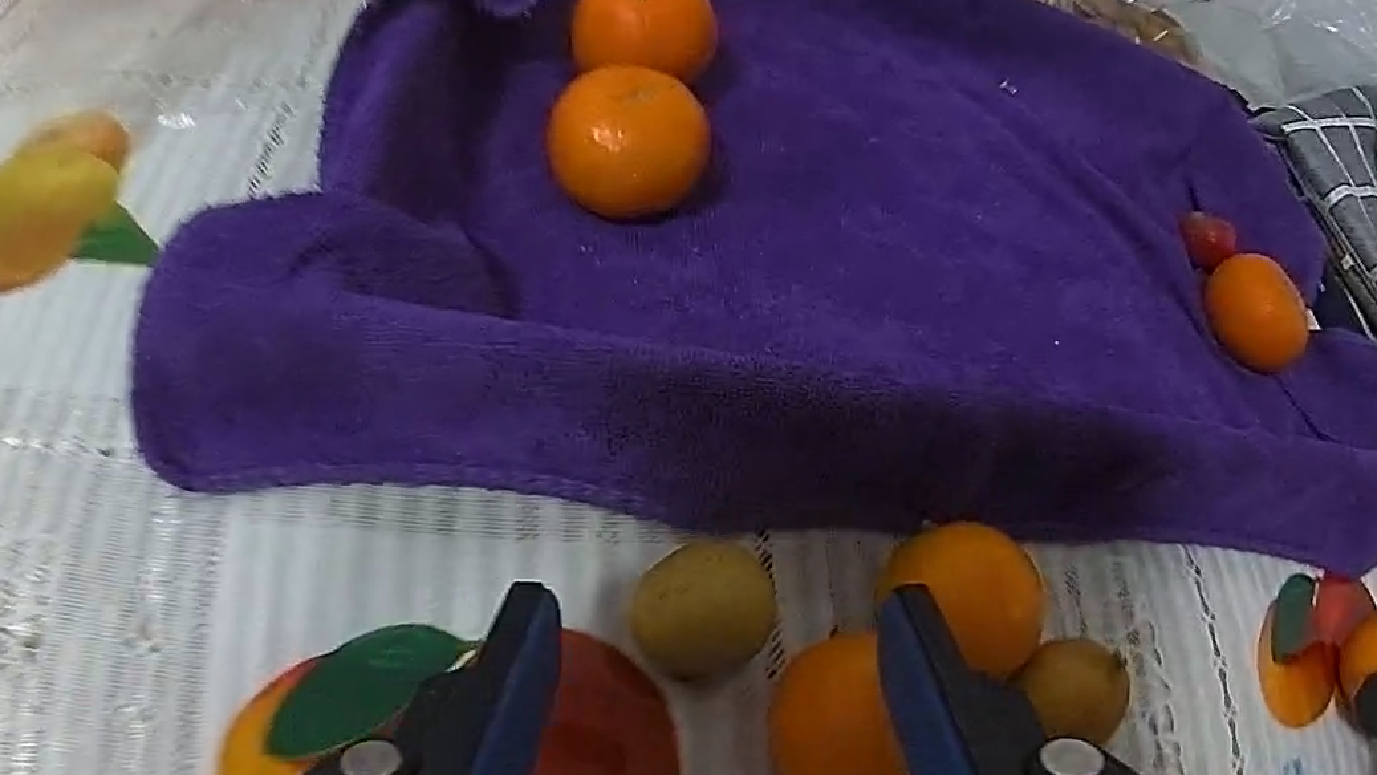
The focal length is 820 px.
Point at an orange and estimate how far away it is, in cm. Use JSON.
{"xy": [840, 750], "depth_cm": 12.3}
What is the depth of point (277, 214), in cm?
12.7
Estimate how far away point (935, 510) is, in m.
0.169
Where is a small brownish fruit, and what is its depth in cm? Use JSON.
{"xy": [1075, 686], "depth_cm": 13.9}
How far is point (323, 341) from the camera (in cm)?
12.3
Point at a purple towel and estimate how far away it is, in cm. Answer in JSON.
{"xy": [866, 299], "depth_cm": 20.4}
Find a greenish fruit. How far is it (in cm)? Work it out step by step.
Pixel: (703, 611)
Edge pixels: (634, 647), (773, 577)
Size in pixels = √((773 − 634)² + (647 − 577)²) = 156 px
Actual size ≈ 2.7 cm
Distance = focal length × actual size / size in pixels = 820 × 2.7 / 156 = 14.2 cm
